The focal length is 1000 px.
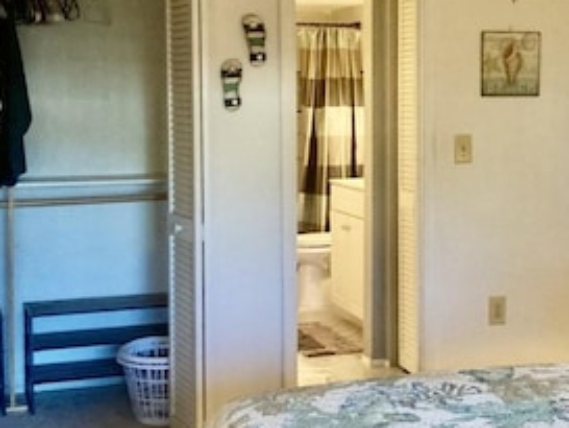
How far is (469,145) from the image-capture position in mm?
4459

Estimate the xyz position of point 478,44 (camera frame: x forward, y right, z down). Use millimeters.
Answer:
(4406, 875, -761)

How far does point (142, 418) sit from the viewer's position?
4.55 meters

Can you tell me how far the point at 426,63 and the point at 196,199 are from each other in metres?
1.20

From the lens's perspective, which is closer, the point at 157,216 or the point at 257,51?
the point at 257,51

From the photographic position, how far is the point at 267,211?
13.7 ft

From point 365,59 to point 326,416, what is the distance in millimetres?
3220

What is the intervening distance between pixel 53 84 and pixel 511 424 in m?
3.50

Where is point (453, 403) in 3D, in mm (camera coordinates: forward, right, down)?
(2188, 370, 412)

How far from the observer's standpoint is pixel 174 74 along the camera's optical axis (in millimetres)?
4224

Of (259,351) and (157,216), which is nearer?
(259,351)

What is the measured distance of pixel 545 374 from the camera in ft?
7.93

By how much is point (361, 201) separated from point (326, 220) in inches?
84.3

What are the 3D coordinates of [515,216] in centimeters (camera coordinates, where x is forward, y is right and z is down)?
(456, 107, 1)

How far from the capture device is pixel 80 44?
16.3ft

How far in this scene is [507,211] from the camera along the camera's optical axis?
454 centimetres

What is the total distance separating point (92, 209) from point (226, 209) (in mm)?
1182

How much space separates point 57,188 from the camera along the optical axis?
5.01 m

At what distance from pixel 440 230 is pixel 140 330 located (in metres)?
1.60

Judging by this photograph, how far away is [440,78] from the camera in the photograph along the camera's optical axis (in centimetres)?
437

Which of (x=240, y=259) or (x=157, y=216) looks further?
(x=157, y=216)
